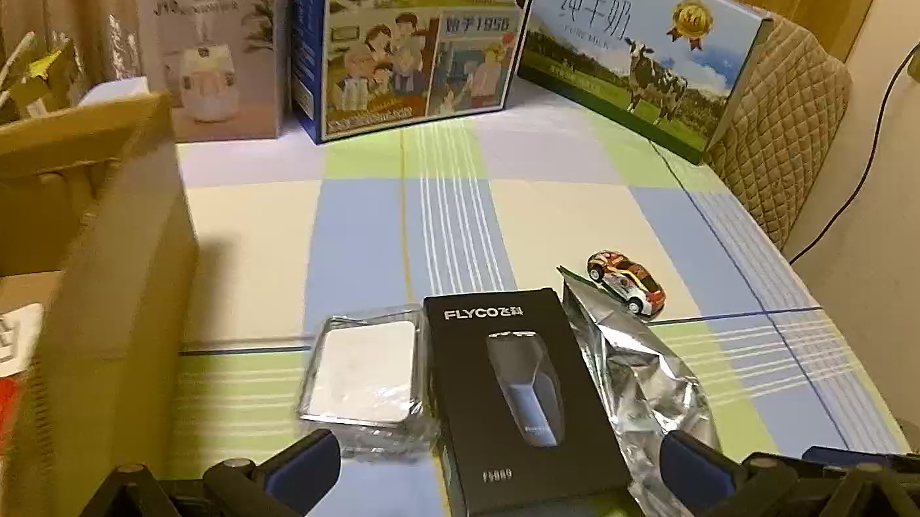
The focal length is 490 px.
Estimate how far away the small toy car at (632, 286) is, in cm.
36.5
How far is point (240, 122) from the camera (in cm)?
38.9
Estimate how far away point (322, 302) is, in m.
0.302
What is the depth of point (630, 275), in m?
0.348
